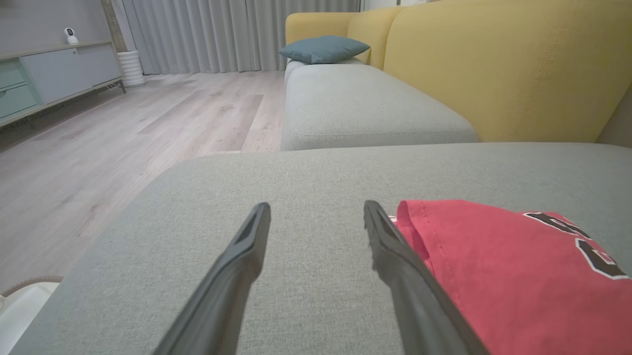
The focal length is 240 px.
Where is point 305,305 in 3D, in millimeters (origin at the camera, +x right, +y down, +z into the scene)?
(-9, 105, 212)

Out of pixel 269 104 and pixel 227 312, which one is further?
pixel 269 104

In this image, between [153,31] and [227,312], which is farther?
[153,31]

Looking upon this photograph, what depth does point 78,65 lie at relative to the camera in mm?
1879

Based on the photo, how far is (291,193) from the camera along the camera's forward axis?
342 millimetres

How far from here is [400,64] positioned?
1280 millimetres

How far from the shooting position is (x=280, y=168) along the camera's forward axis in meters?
0.413

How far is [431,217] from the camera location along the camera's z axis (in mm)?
221

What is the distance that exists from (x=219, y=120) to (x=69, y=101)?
1814 millimetres

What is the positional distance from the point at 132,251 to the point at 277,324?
7.83 inches

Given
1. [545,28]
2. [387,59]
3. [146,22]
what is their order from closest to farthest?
[545,28]
[387,59]
[146,22]

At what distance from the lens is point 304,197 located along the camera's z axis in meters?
0.334

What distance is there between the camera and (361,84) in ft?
3.215

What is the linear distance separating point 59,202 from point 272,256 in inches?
47.91

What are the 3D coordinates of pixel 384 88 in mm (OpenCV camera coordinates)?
(265, -387, 925)

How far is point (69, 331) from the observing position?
20.2 centimetres

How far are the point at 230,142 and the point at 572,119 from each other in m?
1.419

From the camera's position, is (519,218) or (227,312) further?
(519,218)

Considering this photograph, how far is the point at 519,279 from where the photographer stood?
0.605ft

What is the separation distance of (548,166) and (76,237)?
128.5 centimetres

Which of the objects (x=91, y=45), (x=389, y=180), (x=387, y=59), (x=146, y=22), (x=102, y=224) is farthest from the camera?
(x=146, y=22)

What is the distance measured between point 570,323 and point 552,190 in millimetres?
242

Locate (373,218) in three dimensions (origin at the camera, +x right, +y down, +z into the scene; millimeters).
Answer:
(22, 12, 93)
